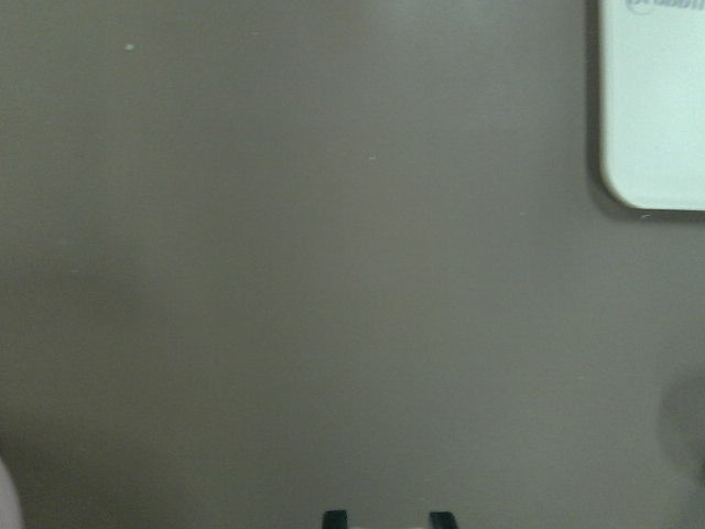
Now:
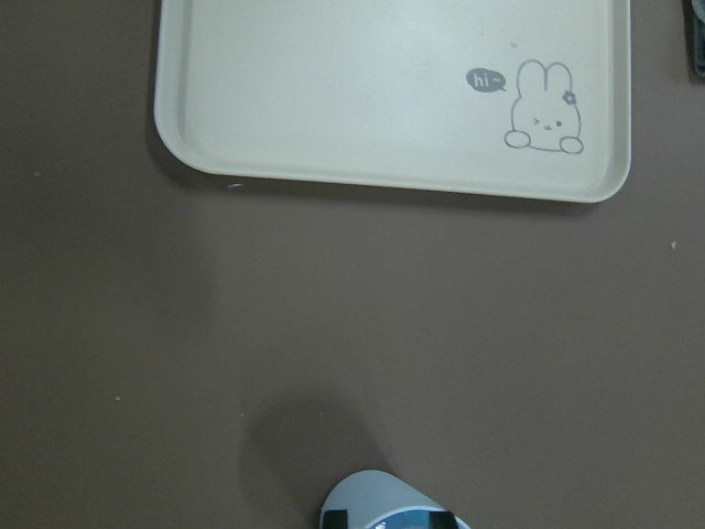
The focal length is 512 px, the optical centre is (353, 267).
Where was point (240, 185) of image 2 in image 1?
[650, 215]
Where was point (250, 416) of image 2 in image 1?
[667, 389]
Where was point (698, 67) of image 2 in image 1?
out of view
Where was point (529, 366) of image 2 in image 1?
out of view
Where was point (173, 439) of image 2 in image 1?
[620, 407]
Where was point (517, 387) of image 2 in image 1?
out of view
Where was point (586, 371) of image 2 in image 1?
out of view
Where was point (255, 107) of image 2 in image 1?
[654, 156]
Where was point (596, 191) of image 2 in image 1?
out of view
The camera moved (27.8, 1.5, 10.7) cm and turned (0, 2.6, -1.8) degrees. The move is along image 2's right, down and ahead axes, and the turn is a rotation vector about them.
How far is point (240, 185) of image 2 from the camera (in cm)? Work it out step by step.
Same point in image 1: (650, 215)
Lens distortion: small
With the camera's turn undone = (650, 215) rotated by (0, -2.6, 1.8) degrees = (621, 225)
Parallax in x = 621 − 240 = 381 px
Pixels from centre = 621 − 353 = 268 px
Depth = (focal length × move right − pixels from centre × move ahead) ÷ parallax = (512 × 27.8 − 268 × 10.7) ÷ 381 = (14233.6 − 2867.6) ÷ 381 = 11366 ÷ 381 = 29.8 cm
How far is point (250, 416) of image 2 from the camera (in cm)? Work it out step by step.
Same point in image 1: (667, 389)
Lens distortion: small
With the camera's turn undone = (667, 389) rotated by (0, -2.6, 1.8) degrees = (632, 395)
Parallax in x = 632 − 250 = 382 px
Pixels from centre = 632 − 353 = 279 px
Depth = (focal length × move right − pixels from centre × move ahead) ÷ parallax = (512 × 27.8 − 279 × 10.7) ÷ 382 = (14233.6 − 2985.3) ÷ 382 = 11248.3 ÷ 382 = 29.4 cm
